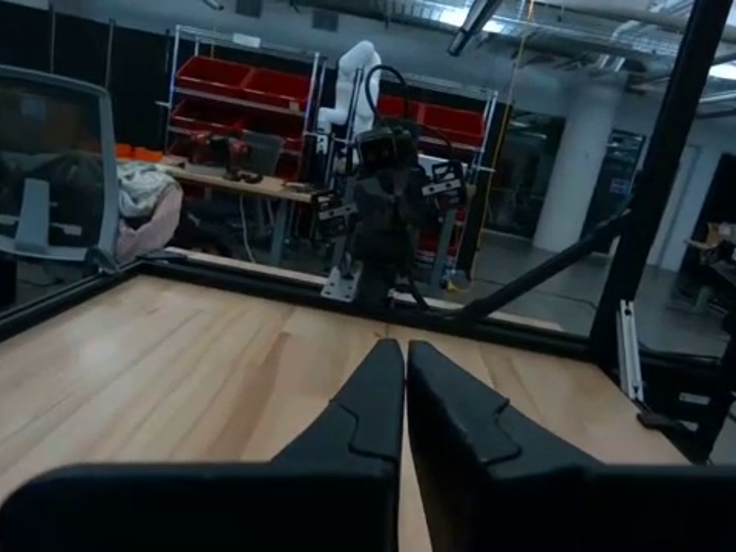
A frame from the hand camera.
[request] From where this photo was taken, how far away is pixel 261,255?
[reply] Around 3.444 metres.
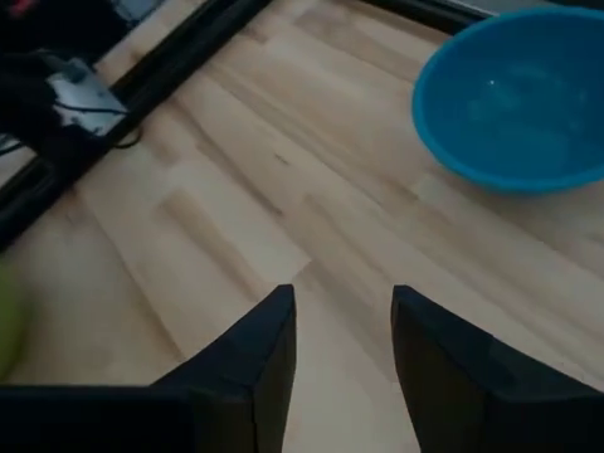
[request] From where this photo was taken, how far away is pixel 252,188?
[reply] Around 0.400 metres.
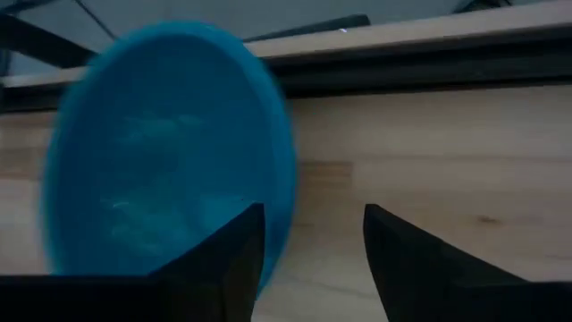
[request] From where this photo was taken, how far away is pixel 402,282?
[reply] Around 0.076 metres.
